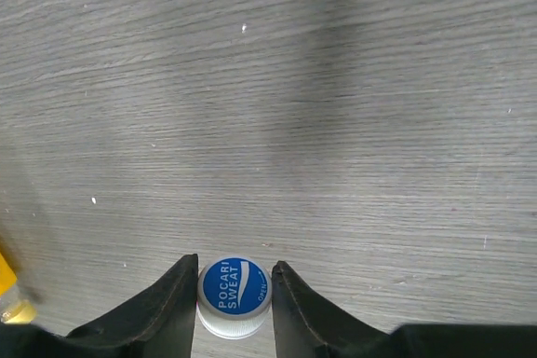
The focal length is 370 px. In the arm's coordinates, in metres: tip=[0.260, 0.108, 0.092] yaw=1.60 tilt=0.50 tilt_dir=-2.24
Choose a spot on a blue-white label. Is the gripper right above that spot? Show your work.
Blue-white label: at (235, 284)
Going straight down, the gripper lands at: (233, 267)
Error right in the image: about 0.006 m
Error up in the image: about 0.002 m
Image right, in the arm's axes = (cos(yaw), sin(yaw)) = (cos(1.60), sin(1.60)) = (-0.029, 1.000)
Image up, in the arm's axes = (-sin(yaw), cos(yaw)) = (-1.000, -0.029)
Move = error right * image right + error up * image up = 0.006 * (-0.029, 1.000) + 0.002 * (-1.000, -0.029) = (-0.002, 0.006) m
Goal = tip + move = (0.260, 0.108) + (-0.002, 0.006) = (0.258, 0.114) m
Distance to move = sqrt((-0.002)^2 + 0.006^2) = 0.006 m
Lined up (within 0.02 m)? 0.006 < 0.02, so yes
